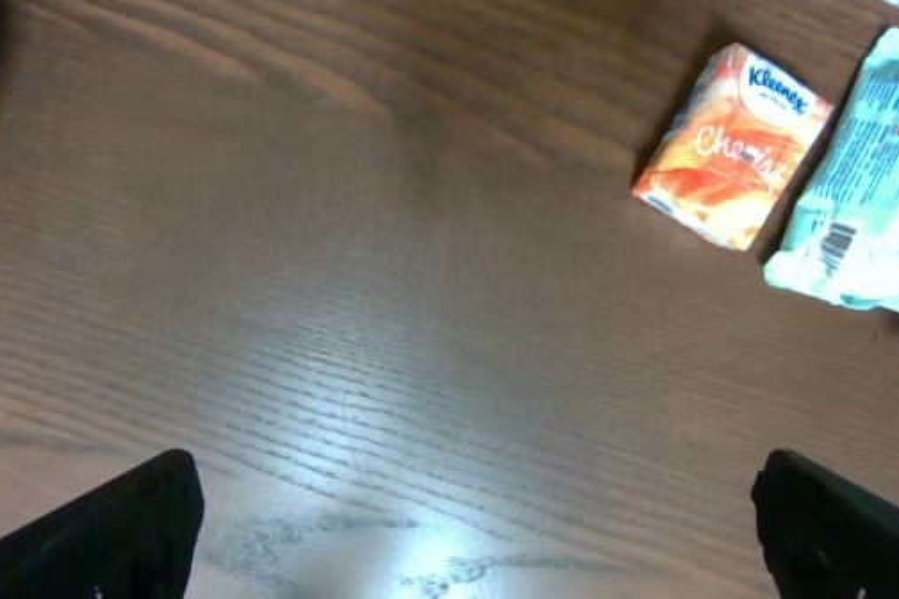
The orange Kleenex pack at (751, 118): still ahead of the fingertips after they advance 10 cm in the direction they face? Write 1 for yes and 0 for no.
1
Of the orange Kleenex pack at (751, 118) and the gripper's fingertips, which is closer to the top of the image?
the orange Kleenex pack at (751, 118)
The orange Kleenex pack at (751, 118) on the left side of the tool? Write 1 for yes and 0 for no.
0
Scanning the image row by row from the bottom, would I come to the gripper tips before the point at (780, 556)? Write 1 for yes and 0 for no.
0
